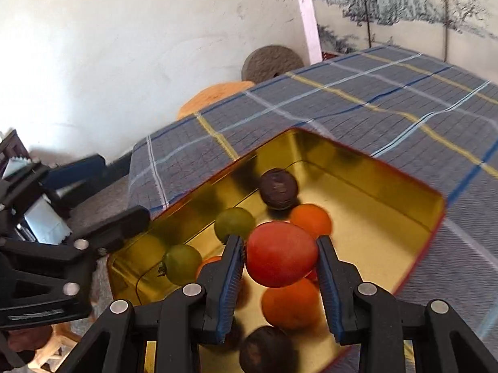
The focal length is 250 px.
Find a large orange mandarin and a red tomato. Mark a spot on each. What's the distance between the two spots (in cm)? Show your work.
Large orange mandarin: pixel (312, 218), depth ~ 19.0 cm
Red tomato: pixel (281, 253), depth ~ 10.3 cm
Gap in the image plane ~ 2.5 cm
Depth gap = 19.0 - 10.3 = 8.7 cm
Total distance = sqrt(gap in the image plane**2 + depth gap**2) = sqrt(2.5**2 + 8.7**2) = 9.1 cm
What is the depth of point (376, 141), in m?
0.29
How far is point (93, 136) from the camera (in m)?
1.33
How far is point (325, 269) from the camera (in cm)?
8.8
